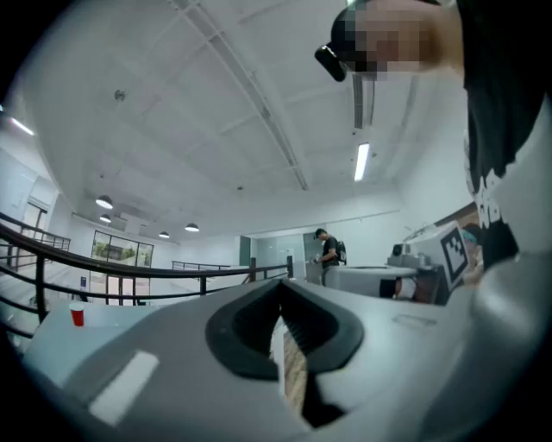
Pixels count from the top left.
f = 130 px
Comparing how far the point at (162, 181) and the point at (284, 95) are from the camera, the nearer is the point at (284, 95).
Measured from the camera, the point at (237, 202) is five hundred eighty-four centimetres away.
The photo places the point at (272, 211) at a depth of five hundred eleven centimetres.
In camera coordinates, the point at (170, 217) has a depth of six hundred fifteen centimetres.
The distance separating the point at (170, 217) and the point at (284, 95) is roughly seven hundred eighty-eight centimetres.
